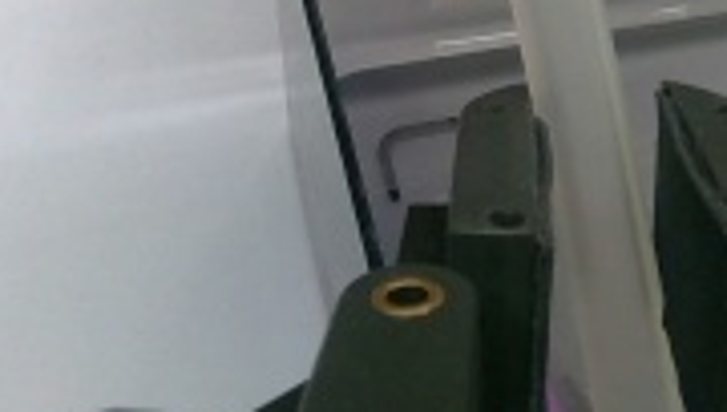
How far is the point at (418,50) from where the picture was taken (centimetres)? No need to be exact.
22 centimetres
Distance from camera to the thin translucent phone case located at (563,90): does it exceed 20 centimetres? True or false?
false
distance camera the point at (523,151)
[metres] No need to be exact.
0.09 metres
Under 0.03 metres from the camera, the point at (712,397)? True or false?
false
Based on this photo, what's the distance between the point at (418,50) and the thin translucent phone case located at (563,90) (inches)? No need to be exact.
5 inches
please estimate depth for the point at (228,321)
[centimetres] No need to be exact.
19 centimetres
